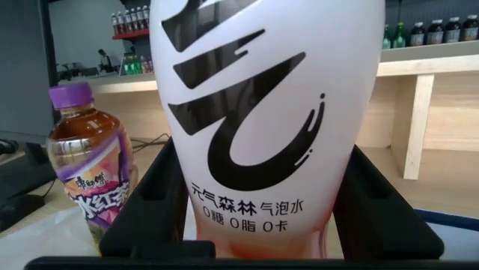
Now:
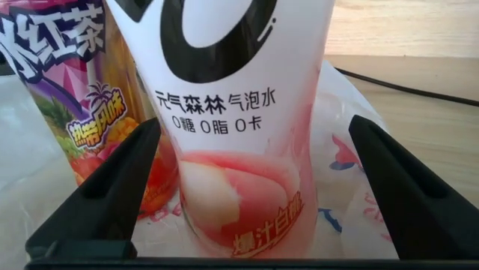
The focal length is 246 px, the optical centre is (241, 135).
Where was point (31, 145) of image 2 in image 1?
[72, 246]
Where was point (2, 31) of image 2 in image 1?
[85, 202]
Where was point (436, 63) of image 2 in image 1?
hidden
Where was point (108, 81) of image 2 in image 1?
hidden
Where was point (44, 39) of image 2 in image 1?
[102, 202]
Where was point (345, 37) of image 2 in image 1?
hidden
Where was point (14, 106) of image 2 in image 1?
[68, 224]
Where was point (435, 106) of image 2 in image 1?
hidden
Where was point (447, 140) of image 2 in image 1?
hidden
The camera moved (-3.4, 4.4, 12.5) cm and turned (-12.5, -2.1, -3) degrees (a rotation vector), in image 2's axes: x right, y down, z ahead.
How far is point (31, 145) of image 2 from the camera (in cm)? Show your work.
Same point in image 1: (72, 246)
Lens distortion: small
Without the rotation = (72, 246) rotated by (12.5, 2.1, 3) degrees = (92, 177)
Disparity in x = 92 - 31 = 61 px
Pixels from centre = 92 - 241 = -149 px
Depth = (focal length * move right - pixels from centre * move ahead) / disparity = (246 * (-3.4) - (-149) * 12.5) / 61 = (-836.4 - (-1862.5)) / 61 = 1026.1 / 61 = 16.8 cm
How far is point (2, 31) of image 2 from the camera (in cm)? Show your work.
Same point in image 1: (85, 202)
Lens distortion: small
Without the rotation = (85, 202) rotated by (12.5, 2.1, 3) degrees = (100, 138)
Disparity in y = 138 - 31 = 107 px
Pixels from centre = 138 - 135 = 3 px
Depth = (focal length * move down - pixels from centre * move ahead) / disparity = (246 * 4.4 - 3 * 12.5) / 107 = (1082.4 - 37.5) / 107 = 1044.9 / 107 = 9.8 cm
